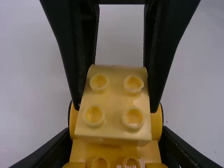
Operator: What is the two-direction offset between the gripper axis and the four-studded block located at (114, 105)? Don't use digits.
Robot: Left: zero centimetres, then up: three centimetres
